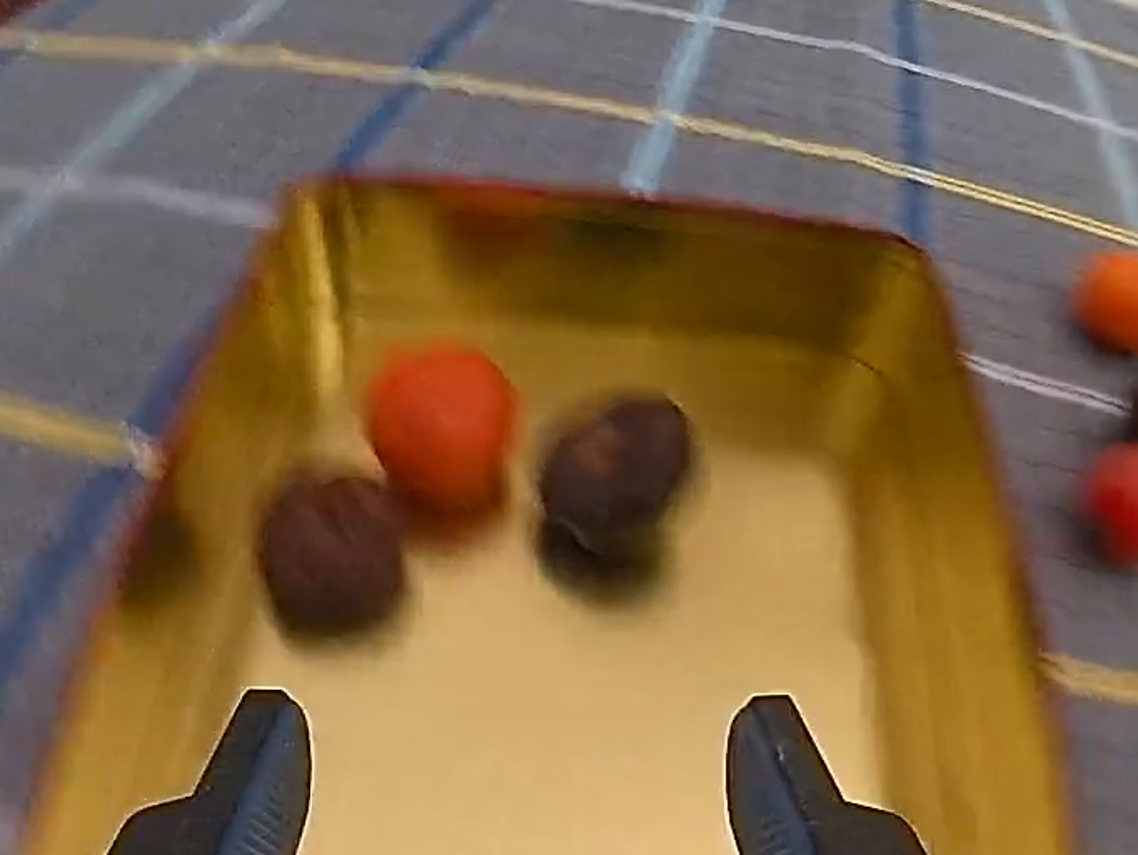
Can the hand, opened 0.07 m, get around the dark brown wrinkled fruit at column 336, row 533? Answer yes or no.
Yes.
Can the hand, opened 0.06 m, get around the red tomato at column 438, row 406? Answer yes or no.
Yes.
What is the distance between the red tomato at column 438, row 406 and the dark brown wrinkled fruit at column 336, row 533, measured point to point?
0.040 m.
